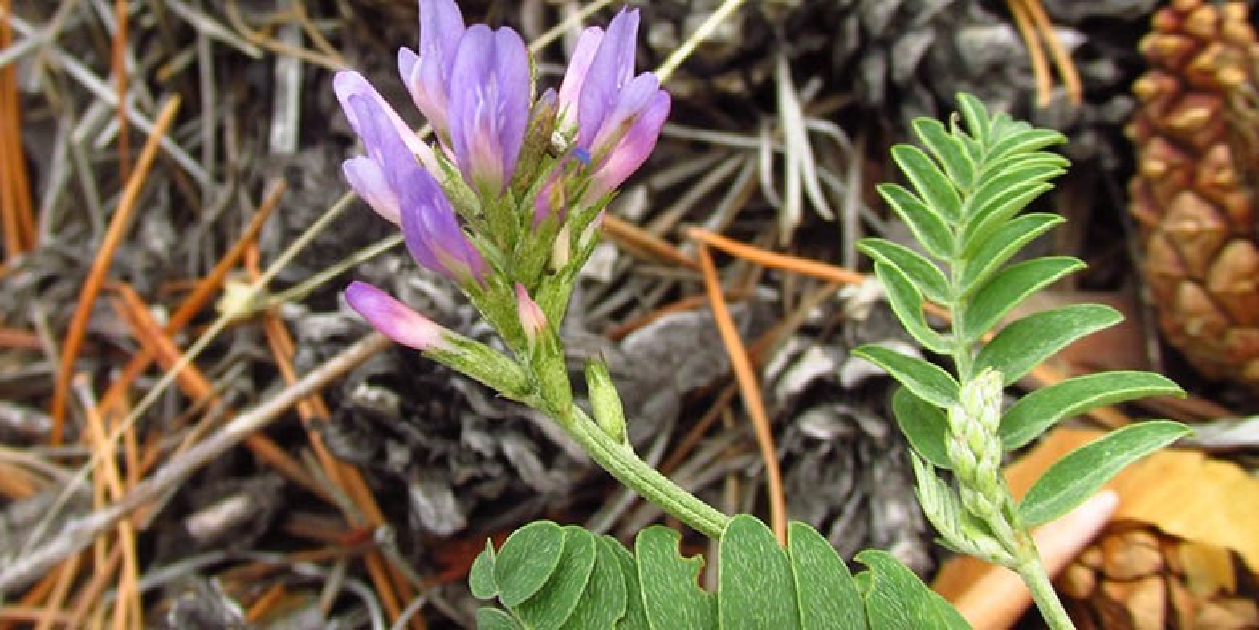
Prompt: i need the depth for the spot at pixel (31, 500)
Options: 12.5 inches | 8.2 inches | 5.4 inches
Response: 8.2 inches

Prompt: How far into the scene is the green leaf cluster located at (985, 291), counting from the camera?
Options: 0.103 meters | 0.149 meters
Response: 0.149 meters

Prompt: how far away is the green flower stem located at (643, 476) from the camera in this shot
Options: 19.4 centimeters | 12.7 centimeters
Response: 12.7 centimeters

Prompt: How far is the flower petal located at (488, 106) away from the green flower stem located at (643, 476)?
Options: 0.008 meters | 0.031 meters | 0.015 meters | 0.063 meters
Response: 0.031 meters

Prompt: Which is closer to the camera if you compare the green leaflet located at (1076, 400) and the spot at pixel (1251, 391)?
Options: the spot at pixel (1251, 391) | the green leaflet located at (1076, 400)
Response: the green leaflet located at (1076, 400)

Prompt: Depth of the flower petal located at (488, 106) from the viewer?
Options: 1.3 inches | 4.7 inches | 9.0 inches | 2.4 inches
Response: 4.7 inches

